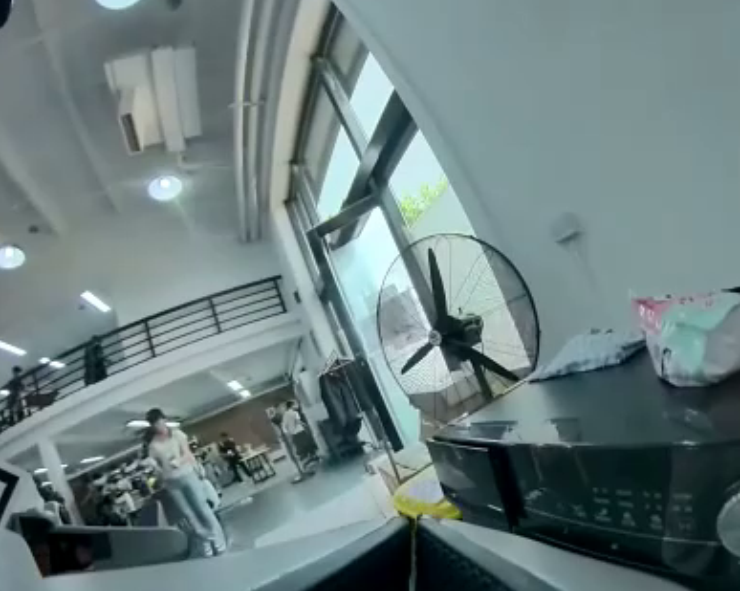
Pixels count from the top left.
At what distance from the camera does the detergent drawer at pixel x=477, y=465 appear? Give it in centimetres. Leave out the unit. 33.6
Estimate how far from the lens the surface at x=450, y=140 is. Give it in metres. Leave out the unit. 1.307
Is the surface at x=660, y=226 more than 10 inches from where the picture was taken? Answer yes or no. yes
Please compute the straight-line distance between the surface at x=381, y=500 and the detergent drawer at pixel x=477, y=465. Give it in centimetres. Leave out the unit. 220.4
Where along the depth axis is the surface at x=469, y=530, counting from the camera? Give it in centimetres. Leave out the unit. 7.0
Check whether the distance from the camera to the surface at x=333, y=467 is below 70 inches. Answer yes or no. no
